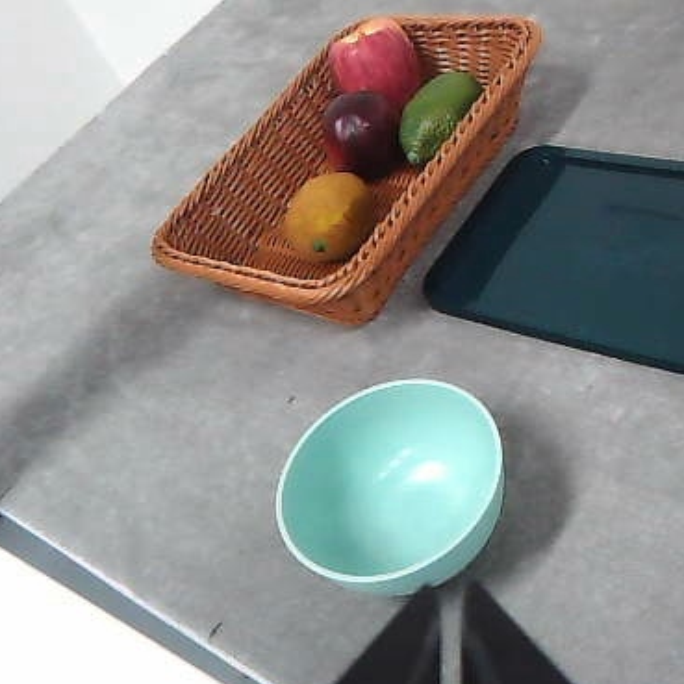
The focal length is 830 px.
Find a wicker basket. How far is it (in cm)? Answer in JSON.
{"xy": [238, 228], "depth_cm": 63.4}
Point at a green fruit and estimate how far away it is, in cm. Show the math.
Location: (436, 115)
Edges: (404, 152), (464, 72)
Size in the image = √((464 - 404)² + (152 - 72)²) = 100 px
True size ≈ 7.3 cm
Depth = focal length × true size / size in the image = 830 × 7.3 / 100 = 60.6 cm
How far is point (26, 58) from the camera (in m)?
1.428
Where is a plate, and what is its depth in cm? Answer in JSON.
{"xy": [673, 267], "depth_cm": 51.0}
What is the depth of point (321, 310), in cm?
54.7
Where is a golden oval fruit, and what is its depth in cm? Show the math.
Location: (325, 215)
Edges: (300, 256), (357, 177)
Size in the image = √((357 - 300)² + (256 - 177)²) = 97 px
True size ≈ 6.7 cm
Depth = focal length × true size / size in the image = 830 × 6.7 / 97 = 57.3 cm
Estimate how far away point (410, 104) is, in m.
0.605
